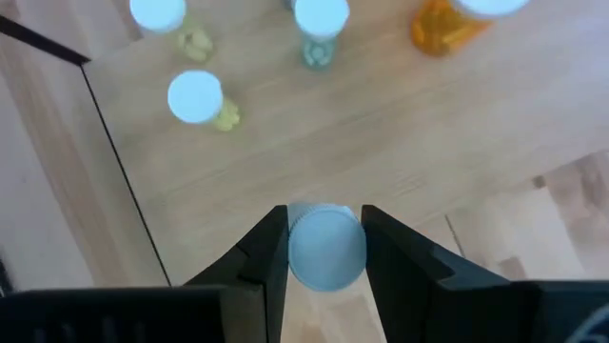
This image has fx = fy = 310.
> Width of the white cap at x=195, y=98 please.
1.1 inches, roughly.
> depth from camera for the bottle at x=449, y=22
Estimated at 7.3 inches.
